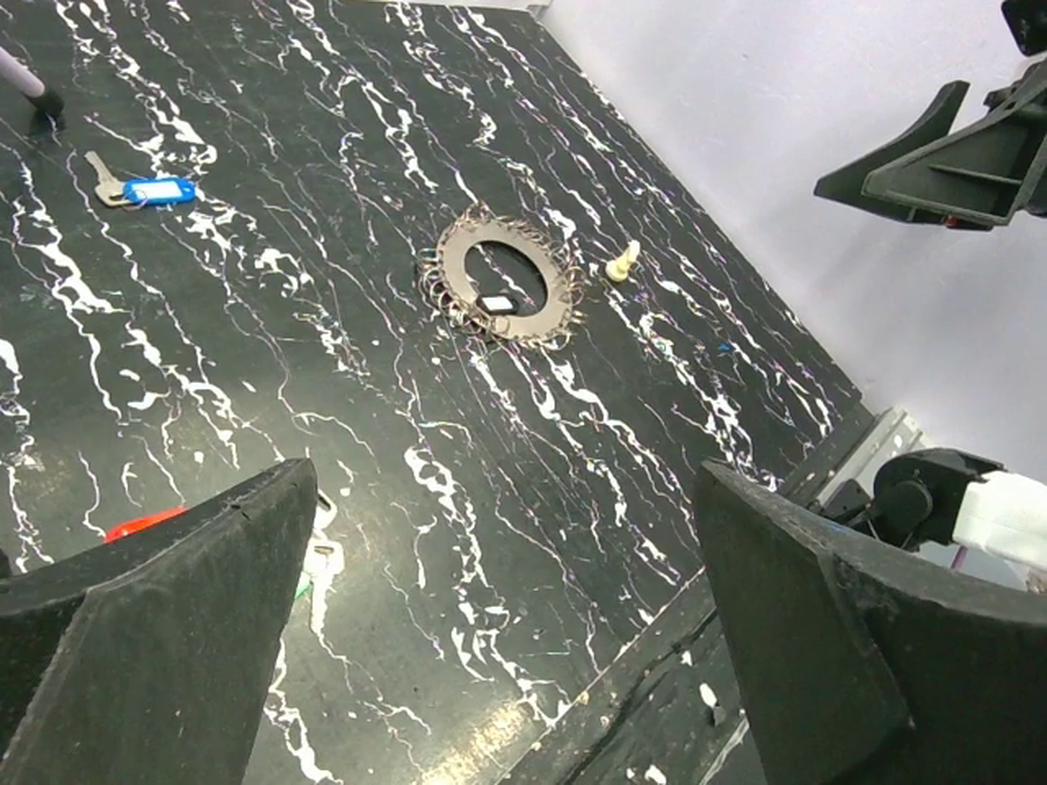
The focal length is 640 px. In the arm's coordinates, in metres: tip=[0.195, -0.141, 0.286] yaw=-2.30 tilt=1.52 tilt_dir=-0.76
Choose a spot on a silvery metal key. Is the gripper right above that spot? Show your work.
Silvery metal key: pixel (110, 188)
Spot straight below the gripper: (284, 696)
Gap right in the image ≈ -0.190 m
Gap up in the image ≈ 0.315 m
Image right, in the arm's axes = (cos(yaw), sin(yaw)) = (cos(-2.30), sin(-2.30)) = (-0.666, -0.746)
Image up, in the arm's axes = (-sin(yaw), cos(yaw)) = (0.746, -0.666)
Move = gap right × image right + gap up × image up = -0.190 × (-0.666, -0.746) + 0.315 × (0.746, -0.666) = (0.362, -0.068) m
Goal = tip + move = (0.195, -0.141) + (0.362, -0.068) = (0.557, -0.209) m
Distance to move = √(0.362² + (-0.068)²) = 0.368 m
Lined up (within 0.02 m)? 0.368 ≥ 0.02, so no
